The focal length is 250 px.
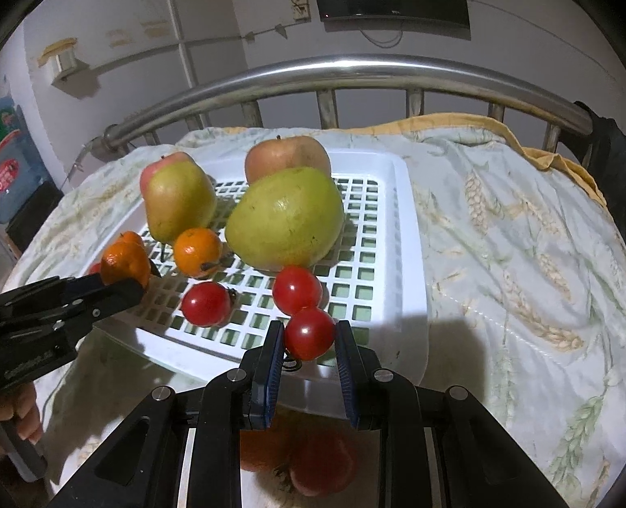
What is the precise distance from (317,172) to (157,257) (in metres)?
0.177

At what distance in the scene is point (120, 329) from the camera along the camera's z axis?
127 millimetres

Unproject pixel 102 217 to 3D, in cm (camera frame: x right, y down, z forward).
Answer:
(-35.4, -6.6, 30.8)

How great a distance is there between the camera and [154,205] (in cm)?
18.1

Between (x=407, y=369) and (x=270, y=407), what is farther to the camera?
(x=407, y=369)

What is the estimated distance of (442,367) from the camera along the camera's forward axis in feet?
0.404

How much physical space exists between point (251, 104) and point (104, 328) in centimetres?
40.9

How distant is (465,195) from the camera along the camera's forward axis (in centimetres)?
21.5

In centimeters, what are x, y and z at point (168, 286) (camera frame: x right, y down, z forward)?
(-12.3, 2.7, 18.6)

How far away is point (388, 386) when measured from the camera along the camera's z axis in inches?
2.76

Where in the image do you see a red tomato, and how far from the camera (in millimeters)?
[308,333], 112 millimeters

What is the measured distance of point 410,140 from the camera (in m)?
0.324

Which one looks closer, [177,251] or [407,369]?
[407,369]

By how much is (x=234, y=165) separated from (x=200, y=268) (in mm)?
177

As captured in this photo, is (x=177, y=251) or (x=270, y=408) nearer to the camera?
(x=270, y=408)

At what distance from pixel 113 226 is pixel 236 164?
21.9 cm

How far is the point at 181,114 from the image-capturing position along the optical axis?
0.395 m

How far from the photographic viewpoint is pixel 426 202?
0.710 ft
